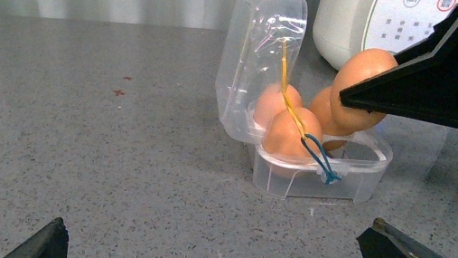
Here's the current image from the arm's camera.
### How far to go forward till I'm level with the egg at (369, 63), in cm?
Looks like 15.5cm.

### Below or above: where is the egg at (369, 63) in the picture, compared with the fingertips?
The egg at (369, 63) appears above the fingertips in the picture.

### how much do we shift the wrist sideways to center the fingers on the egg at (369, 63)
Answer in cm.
Probably 11.4cm right.

